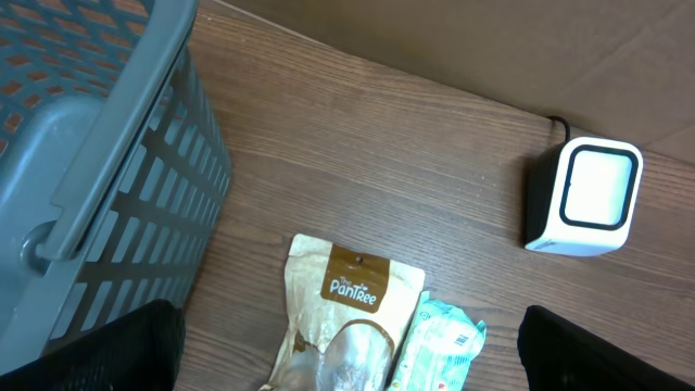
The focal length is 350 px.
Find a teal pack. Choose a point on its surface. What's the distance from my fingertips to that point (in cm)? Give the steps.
Where the fingertips would meet: at (345, 321), depth ≈ 9.5 cm
Teal pack: at (445, 340), depth ≈ 37.3 cm
Forward = object depth - fingertip depth = 37.3 - 9.5 = 27.8 cm
Right of the fingertips ≈ 10.4 cm
Down from the fingertips ≈ 11.9 cm
Straight-line distance = √(forward² + right² + down²) = √(27.8² + 10.4² + 11.9²) = 32.0 cm
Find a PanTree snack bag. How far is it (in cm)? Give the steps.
Pixel: (353, 289)
Opposite edges: (288, 313), (399, 343)
Apparent size = √((399 - 288)² + (343 - 313)²) = 115 px
Physical size ≈ 12.2 cm
Distance from the camera = focal length · physical size / apparent size = 350 · 12.2 / 115 = 37.1 cm
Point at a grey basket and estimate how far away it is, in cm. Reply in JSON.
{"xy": [116, 163], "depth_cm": 14.9}
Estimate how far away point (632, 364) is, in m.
0.064
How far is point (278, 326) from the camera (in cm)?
38.7
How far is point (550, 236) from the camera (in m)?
0.366
